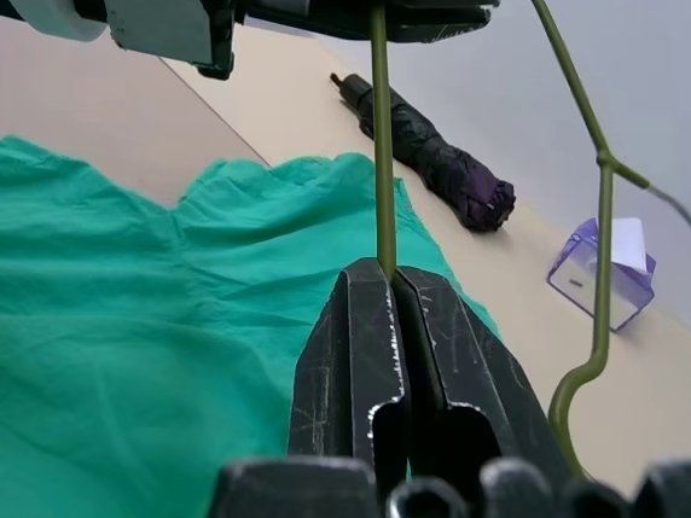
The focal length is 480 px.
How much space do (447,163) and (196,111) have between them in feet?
0.921

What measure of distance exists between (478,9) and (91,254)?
9.36 inches

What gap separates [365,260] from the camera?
3.47 inches

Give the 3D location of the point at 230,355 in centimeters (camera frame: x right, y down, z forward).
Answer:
(-5.9, 4.9, 24.6)

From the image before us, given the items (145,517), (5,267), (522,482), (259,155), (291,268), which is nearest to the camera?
(522,482)

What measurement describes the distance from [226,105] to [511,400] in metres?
0.518

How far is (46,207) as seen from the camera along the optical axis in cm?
28.4

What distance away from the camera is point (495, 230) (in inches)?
22.60

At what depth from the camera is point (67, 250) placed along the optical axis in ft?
0.876

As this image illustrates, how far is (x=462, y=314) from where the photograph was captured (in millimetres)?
73

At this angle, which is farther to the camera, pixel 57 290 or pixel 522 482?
pixel 57 290

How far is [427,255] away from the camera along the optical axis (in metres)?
0.422

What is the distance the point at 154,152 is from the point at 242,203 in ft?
0.332

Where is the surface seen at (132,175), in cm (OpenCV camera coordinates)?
(-16.6, -6.5, 37.2)

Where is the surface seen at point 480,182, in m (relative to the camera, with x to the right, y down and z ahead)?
(0.152, -0.086, 0.536)

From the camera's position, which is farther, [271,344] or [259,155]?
[259,155]

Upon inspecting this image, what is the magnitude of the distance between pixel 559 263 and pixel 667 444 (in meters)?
0.208

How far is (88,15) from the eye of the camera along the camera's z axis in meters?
0.144

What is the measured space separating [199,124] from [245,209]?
0.511 feet

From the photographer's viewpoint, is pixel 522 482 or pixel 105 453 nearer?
pixel 522 482

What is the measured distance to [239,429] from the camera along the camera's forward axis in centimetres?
22.0

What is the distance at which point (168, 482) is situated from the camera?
19.0 centimetres

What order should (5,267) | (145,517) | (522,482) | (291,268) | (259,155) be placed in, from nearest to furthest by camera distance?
(522,482), (145,517), (5,267), (291,268), (259,155)
